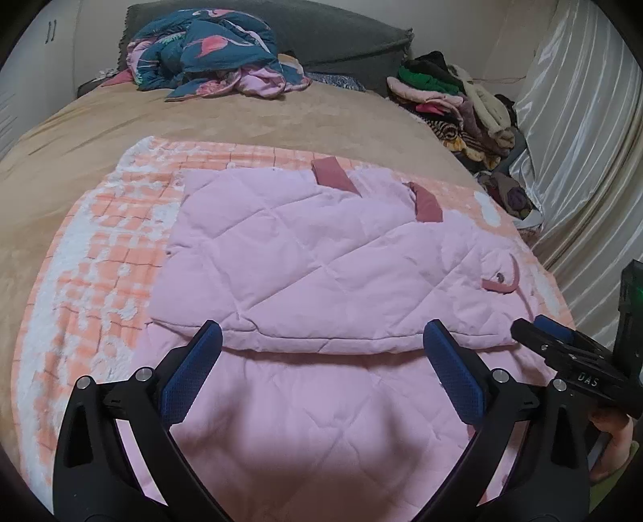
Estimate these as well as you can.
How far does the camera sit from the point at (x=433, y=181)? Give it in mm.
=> The point at (x=433, y=181) sits about 583 mm away.
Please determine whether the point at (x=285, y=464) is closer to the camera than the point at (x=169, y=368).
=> Nope
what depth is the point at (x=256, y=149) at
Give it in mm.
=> The camera is 441 mm from the point at (x=256, y=149).
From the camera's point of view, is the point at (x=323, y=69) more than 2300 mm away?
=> Nope
